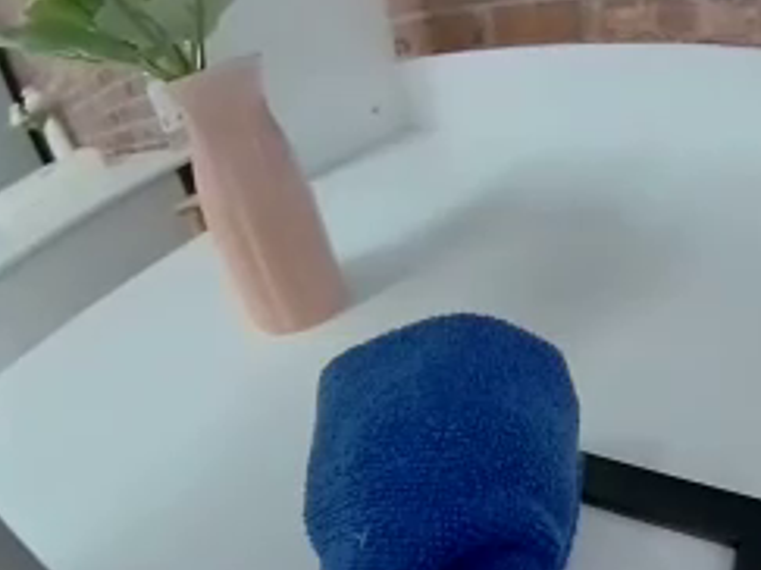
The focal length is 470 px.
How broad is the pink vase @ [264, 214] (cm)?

around 5.0 cm

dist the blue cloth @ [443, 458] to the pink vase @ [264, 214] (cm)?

around 15.7 cm

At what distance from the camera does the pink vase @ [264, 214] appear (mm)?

around 200 mm

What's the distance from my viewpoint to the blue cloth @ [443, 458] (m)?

around 0.093 m

